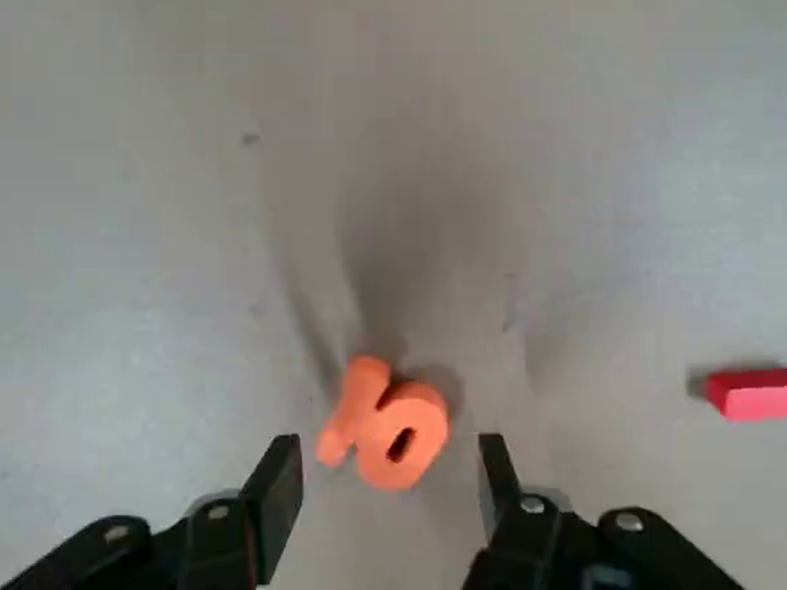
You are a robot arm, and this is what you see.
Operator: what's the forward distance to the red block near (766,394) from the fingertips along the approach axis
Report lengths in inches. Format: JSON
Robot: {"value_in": 0.7}
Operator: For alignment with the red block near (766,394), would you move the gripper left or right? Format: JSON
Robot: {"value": "right"}
